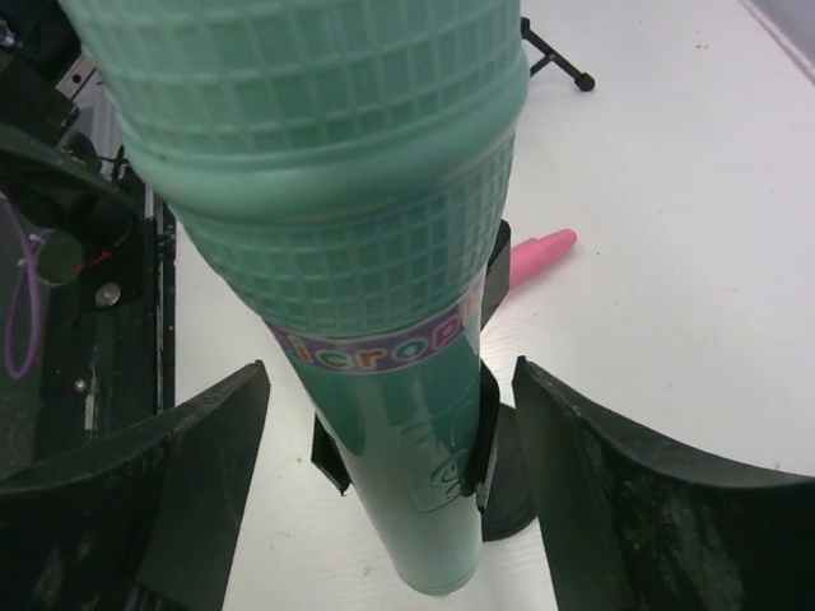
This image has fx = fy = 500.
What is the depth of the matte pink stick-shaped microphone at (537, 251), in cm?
45.5
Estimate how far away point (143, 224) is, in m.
0.585
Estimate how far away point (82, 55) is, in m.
0.322
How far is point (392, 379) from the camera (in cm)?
9.8
